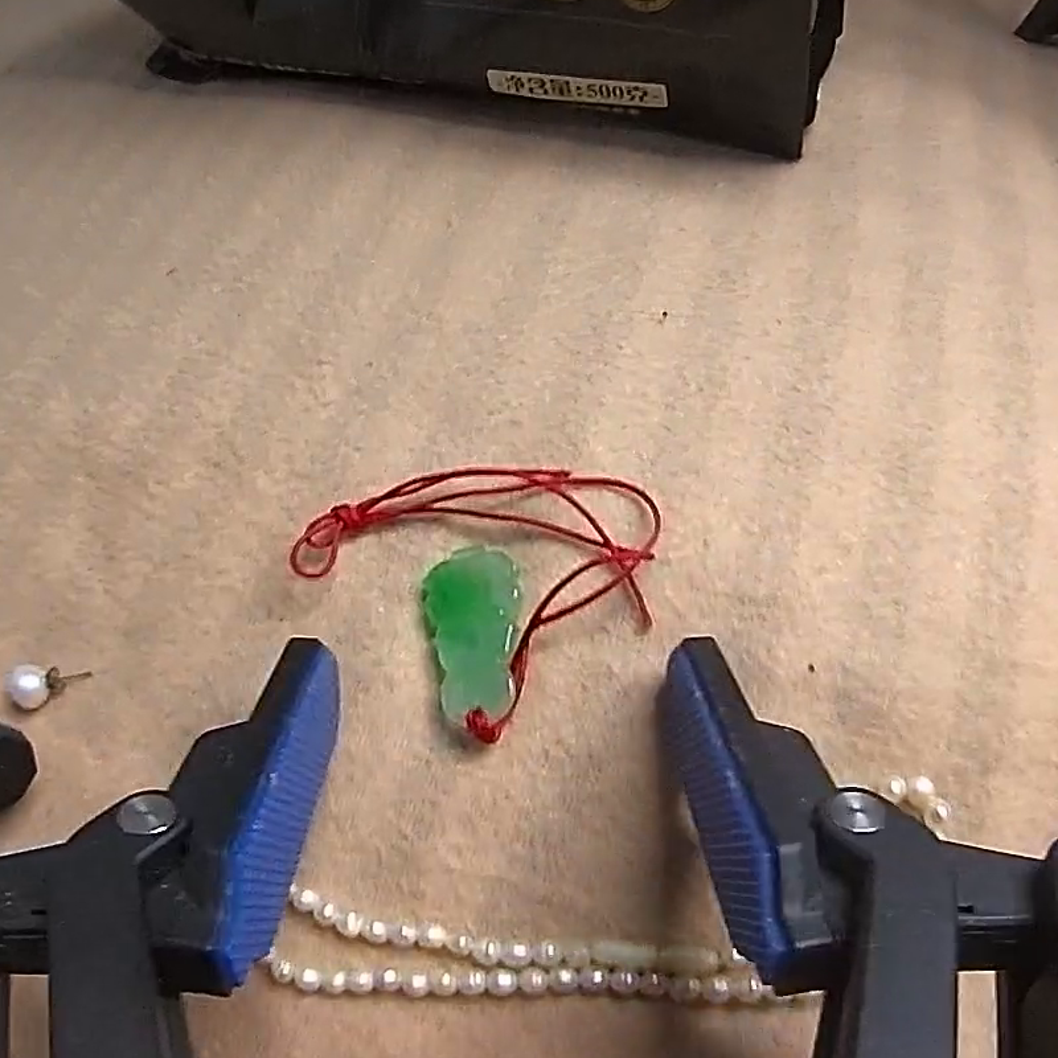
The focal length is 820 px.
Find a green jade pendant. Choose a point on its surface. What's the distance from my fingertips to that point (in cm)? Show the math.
Where the fingertips would meet: at (508, 670), depth ≈ 12.9 cm
Green jade pendant: at (470, 591), depth ≈ 13.6 cm
Forward = object depth - fingertip depth = 13.6 - 12.9 = 0.7 cm
Right of the fingertips ≈ -0.6 cm
Down from the fingertips ≈ -1.2 cm
Straight-line distance = √(forward² + right² + down²) = √(0.7² + (-0.6)² + (-1.2)²) = 1.5 cm
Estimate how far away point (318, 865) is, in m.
0.12
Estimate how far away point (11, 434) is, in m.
0.17
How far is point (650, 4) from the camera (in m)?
0.16
